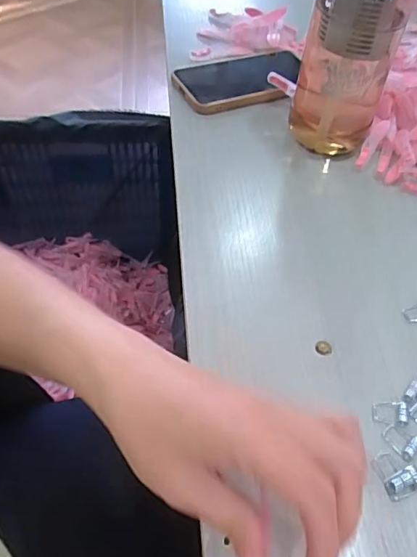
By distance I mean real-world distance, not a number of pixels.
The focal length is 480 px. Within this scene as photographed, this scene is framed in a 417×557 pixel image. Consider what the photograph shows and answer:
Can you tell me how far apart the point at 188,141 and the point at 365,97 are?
173mm

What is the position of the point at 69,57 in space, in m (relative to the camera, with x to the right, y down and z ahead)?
(-0.512, -0.831, 1.890)

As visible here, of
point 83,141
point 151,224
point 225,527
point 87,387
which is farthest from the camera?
point 151,224

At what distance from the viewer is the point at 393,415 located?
304mm

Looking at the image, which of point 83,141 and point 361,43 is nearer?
point 361,43

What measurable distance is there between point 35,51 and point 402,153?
1836 mm

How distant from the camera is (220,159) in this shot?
1.524 ft

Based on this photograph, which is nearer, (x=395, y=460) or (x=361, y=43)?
(x=395, y=460)

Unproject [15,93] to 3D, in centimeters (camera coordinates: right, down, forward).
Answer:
(-67.7, -65.7, 180.5)

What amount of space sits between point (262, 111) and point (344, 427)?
15.13 inches

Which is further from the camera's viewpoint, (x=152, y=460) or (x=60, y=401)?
(x=60, y=401)

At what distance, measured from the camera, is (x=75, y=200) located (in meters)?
1.234

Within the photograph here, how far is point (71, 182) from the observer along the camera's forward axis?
1.190m

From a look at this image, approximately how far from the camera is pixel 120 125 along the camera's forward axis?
1.045 metres

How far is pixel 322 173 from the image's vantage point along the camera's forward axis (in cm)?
45.9

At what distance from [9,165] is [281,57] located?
0.779 metres

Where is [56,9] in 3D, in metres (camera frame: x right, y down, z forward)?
(-0.600, -1.073, 2.019)

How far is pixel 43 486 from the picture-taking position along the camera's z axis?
0.450 metres

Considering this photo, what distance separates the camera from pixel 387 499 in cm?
27.3

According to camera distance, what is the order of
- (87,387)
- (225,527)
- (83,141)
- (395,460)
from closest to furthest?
1. (225,527)
2. (87,387)
3. (395,460)
4. (83,141)

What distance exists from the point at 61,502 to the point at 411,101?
0.519m

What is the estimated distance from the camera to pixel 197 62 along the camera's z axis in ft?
1.852

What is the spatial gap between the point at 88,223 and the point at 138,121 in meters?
0.339
